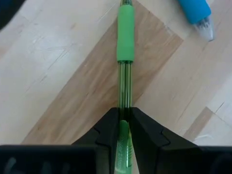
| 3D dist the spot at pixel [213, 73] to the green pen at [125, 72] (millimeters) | 53 |
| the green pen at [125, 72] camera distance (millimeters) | 83 |
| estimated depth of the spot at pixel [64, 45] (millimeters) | 79 |
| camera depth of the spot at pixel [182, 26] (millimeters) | 89 |
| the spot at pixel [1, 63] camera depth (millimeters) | 85 |
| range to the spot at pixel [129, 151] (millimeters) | 88 |
